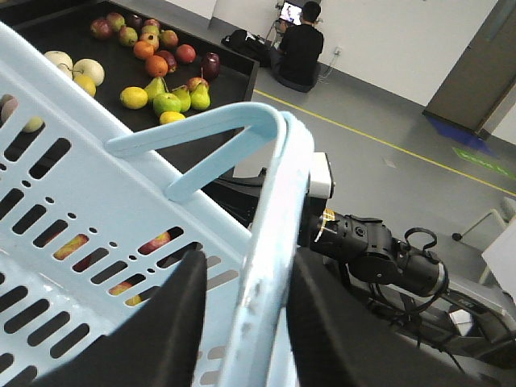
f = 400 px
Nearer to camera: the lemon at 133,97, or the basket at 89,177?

The basket is closer.

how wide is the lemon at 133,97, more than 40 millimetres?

yes

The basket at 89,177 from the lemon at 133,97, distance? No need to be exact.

About 38 inches.

